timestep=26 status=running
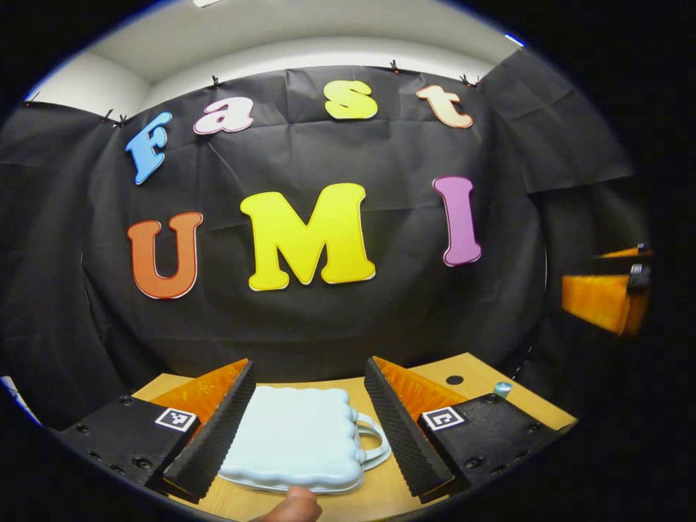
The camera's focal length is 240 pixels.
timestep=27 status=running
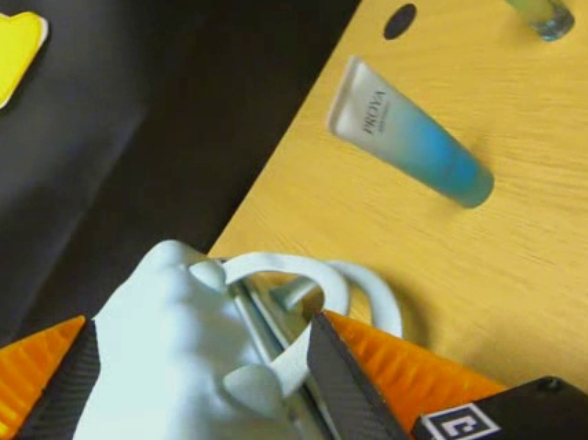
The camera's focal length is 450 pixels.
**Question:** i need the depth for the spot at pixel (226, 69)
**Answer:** 49.4 centimetres, roughly.

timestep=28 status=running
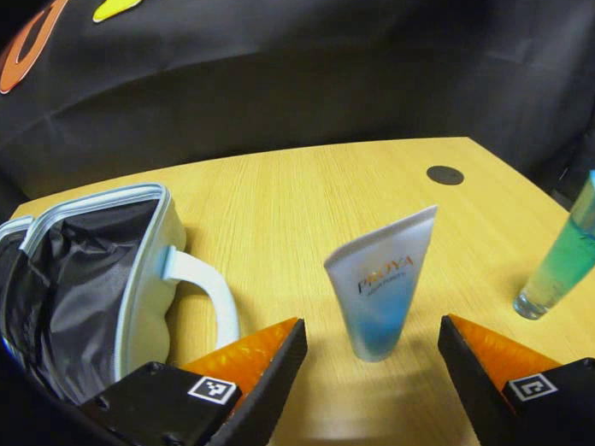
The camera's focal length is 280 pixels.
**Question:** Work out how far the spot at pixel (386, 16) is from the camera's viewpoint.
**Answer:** Around 27.2 centimetres.

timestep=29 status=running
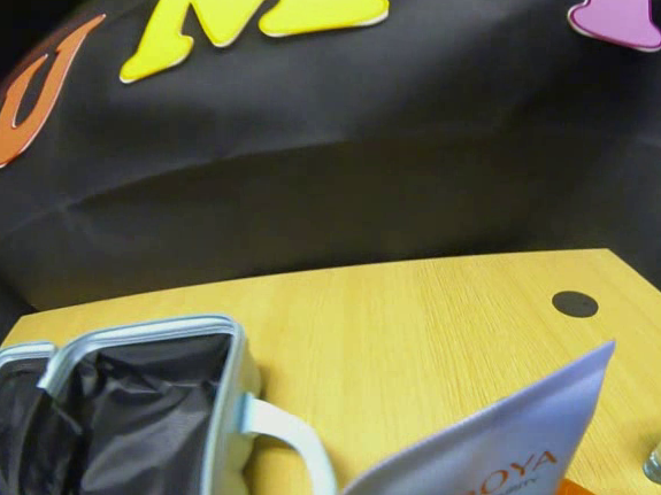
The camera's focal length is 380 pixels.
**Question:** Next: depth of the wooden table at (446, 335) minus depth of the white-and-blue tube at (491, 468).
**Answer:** Depth difference is 26.1 centimetres.

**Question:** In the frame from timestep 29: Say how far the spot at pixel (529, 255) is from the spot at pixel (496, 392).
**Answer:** roughly 27.5 centimetres

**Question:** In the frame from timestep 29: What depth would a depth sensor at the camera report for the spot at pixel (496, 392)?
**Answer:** 24.2 centimetres, roughly.

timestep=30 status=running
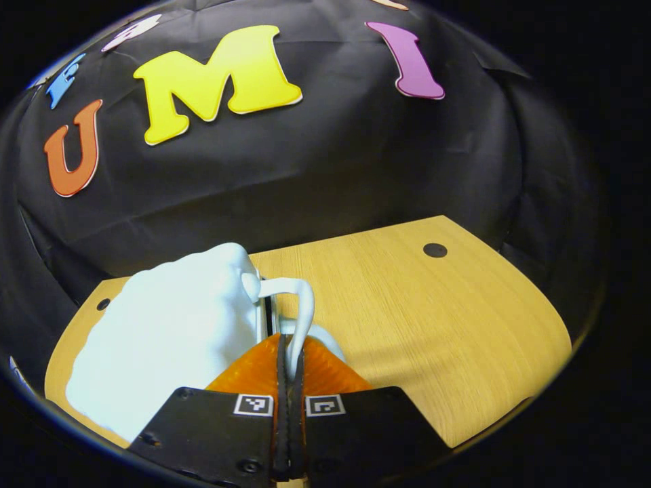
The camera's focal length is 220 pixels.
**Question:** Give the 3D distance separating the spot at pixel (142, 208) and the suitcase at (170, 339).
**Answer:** Roughly 42.4 centimetres.

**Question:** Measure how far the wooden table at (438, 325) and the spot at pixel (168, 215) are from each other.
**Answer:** Looks like 56.7 centimetres.

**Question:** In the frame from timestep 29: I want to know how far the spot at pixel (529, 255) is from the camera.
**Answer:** I'd estimate 44.2 centimetres.

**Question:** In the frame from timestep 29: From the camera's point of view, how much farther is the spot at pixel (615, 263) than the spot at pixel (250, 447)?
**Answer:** My estimate is 16.7 centimetres.

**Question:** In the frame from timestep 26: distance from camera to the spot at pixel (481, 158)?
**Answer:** The camera is 59.6 centimetres from the spot at pixel (481, 158).

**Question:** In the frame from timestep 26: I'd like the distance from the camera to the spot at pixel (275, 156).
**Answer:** Looks like 56.3 centimetres.

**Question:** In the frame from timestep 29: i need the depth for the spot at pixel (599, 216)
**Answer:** It's roughly 41.5 centimetres from the lens.

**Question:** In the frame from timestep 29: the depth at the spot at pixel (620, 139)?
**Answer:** Maybe 36.0 centimetres.

